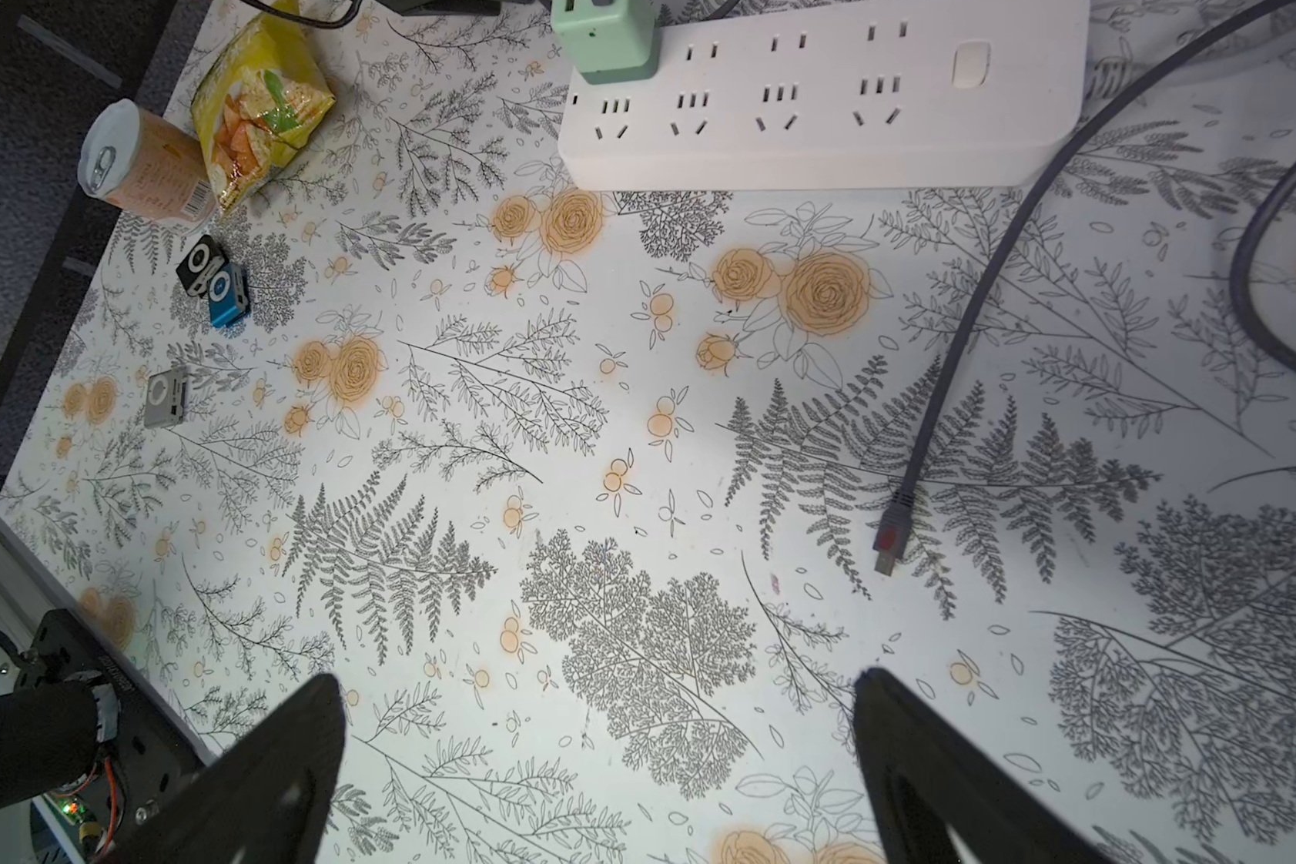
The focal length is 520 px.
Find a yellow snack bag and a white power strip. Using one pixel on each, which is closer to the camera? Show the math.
Yellow snack bag: pixel (259, 105), depth ~ 37.3 cm
White power strip: pixel (927, 88), depth ~ 22.2 cm
Compare the depths: 22.2 < 37.3
Closer to the camera: white power strip
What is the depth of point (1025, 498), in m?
0.208
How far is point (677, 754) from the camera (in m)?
0.237
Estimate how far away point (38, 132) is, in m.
0.466
